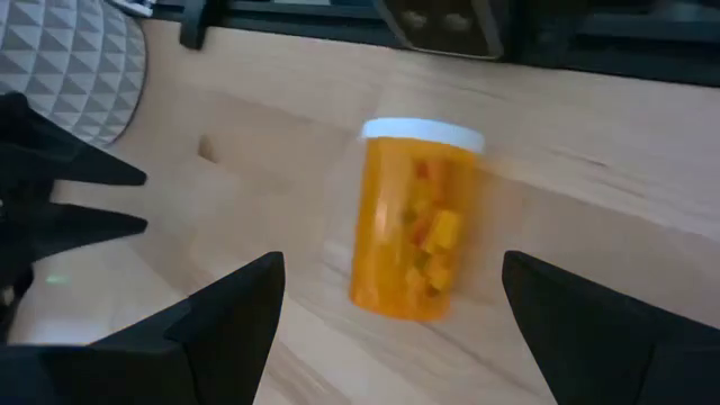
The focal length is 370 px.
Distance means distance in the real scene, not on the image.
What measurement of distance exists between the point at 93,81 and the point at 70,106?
0.026 m

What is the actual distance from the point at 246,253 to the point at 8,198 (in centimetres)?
15.7

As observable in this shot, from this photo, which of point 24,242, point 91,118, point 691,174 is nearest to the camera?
point 691,174

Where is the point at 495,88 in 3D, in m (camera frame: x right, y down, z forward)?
(0.052, -0.047, 0.143)

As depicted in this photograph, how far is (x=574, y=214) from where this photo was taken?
0.122m

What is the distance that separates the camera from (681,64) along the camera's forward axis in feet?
0.366

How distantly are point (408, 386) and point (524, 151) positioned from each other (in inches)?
4.04

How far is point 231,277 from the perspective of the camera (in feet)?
0.287

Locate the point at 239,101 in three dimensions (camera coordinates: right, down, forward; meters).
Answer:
(-0.081, -0.068, 0.236)

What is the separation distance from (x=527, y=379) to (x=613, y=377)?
64 mm

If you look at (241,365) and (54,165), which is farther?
(54,165)

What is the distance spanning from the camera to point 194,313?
6.9cm

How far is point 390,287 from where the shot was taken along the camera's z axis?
0.416 feet

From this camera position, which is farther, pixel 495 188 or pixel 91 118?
pixel 91 118

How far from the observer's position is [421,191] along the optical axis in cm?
12.3

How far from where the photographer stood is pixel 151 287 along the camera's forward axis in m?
0.265

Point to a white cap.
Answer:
(422, 133)

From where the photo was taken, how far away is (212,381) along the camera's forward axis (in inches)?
2.64
